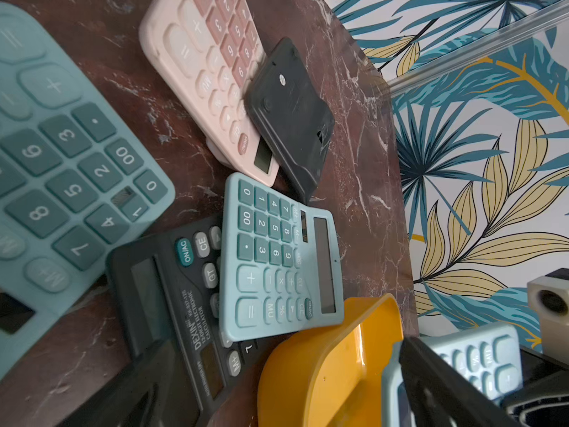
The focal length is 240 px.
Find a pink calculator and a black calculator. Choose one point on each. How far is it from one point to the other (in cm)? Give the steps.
Pink calculator: at (199, 40), depth ~ 14.8 cm
Black calculator: at (161, 270), depth ~ 14.3 cm
Gap in the image plane ~ 13.4 cm
Depth gap = 14.8 - 14.3 = 0.5 cm
Straight-line distance = sqrt(gap in the image plane**2 + depth gap**2) = sqrt(13.4**2 + 0.5**2) = 13.4 cm
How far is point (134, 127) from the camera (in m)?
0.166
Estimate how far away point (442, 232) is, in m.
0.685
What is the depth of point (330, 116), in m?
0.299
